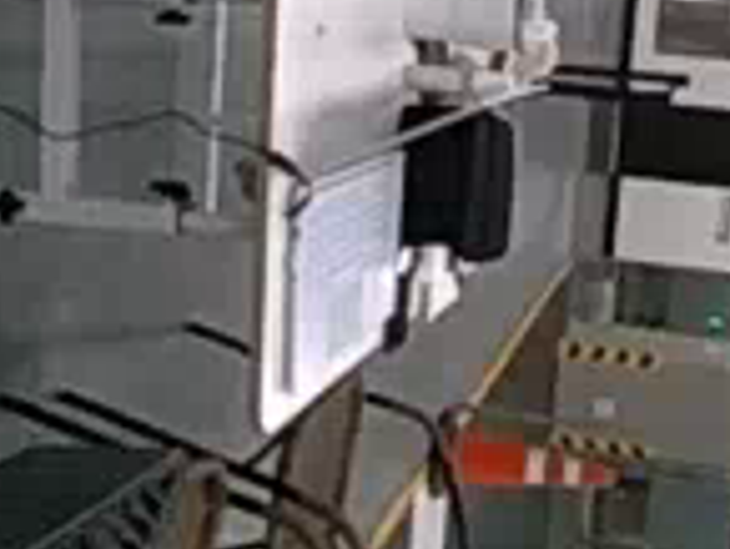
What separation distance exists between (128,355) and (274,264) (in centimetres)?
123.5

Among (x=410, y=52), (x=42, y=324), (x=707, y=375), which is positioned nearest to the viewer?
(x=410, y=52)

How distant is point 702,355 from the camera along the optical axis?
8.022 metres

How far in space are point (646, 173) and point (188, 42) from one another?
8.039 m

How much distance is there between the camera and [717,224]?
9708 millimetres

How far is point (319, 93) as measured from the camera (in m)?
1.256

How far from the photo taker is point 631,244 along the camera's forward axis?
10.035m

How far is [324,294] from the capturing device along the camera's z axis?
133.2cm

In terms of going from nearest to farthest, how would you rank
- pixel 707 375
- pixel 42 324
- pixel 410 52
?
pixel 410 52 < pixel 42 324 < pixel 707 375

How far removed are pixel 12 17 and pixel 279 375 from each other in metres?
0.923

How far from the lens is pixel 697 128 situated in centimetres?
957.5

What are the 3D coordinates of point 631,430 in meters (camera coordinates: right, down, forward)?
(2.027, 1.188, 8.196)

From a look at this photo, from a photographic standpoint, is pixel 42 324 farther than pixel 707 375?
No

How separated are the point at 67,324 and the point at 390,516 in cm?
258.1

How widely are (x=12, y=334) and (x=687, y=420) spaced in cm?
683.9

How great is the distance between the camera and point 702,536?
10.584m

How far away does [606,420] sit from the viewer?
823.7 cm

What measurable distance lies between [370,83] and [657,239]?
895.8 centimetres

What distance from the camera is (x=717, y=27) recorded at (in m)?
9.302

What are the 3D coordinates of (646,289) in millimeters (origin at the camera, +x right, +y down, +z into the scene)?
(2701, 160, 10230)

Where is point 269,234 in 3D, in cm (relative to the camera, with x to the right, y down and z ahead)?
(-9.4, -4.5, 118.7)
